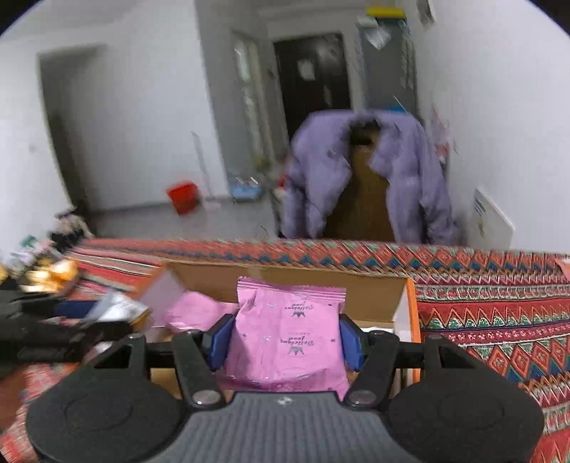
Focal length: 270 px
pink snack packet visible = True
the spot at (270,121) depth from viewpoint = 380 cm
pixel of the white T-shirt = White T-shirt not visible
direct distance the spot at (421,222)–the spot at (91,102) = 396 cm
